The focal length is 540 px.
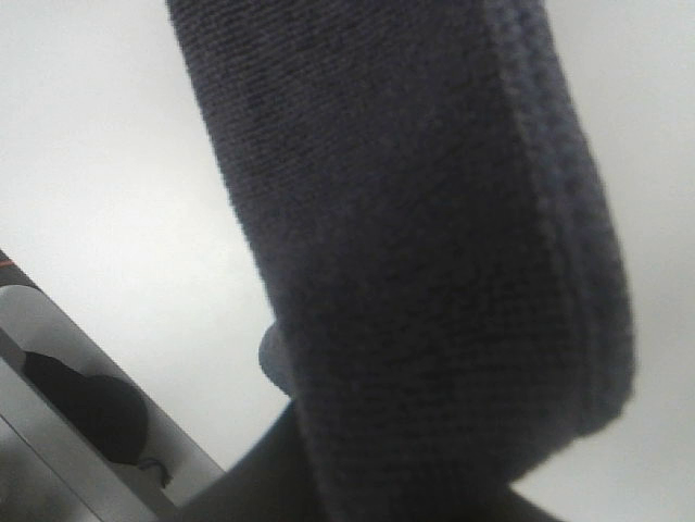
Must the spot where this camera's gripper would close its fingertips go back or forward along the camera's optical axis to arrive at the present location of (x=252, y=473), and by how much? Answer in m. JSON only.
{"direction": "back", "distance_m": 0.050}

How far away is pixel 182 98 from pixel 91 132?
0.221 feet

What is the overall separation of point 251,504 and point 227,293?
29.7 cm

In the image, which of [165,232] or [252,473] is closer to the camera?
[252,473]

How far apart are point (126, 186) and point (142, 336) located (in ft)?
0.330

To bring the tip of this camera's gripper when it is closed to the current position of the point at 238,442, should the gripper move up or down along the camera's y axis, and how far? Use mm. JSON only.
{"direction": "down", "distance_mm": 94}

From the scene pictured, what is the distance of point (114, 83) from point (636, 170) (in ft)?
1.146

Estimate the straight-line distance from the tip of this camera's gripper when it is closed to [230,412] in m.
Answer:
0.247

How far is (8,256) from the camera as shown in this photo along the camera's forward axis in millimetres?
365

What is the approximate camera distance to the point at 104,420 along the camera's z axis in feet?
1.144

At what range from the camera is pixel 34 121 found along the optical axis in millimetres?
382

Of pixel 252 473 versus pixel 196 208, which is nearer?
pixel 252 473

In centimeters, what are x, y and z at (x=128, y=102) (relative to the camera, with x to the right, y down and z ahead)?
(-15.0, -9.5, 37.5)

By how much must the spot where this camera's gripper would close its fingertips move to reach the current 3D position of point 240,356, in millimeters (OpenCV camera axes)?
(-69, 42, 227)

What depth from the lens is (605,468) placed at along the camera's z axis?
32.8 cm

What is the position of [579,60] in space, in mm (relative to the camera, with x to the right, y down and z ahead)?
(149, -117, 353)

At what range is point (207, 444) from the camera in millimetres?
342

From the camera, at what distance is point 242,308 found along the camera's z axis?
0.351 m

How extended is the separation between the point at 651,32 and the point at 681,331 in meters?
0.190

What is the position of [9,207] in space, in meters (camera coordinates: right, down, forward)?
(-0.230, -0.024, 0.373)

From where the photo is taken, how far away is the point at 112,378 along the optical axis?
1.160 ft

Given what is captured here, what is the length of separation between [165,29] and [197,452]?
0.282 m

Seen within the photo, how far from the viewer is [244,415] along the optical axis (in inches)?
13.50

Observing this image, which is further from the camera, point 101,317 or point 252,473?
point 101,317

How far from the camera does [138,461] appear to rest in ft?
1.135
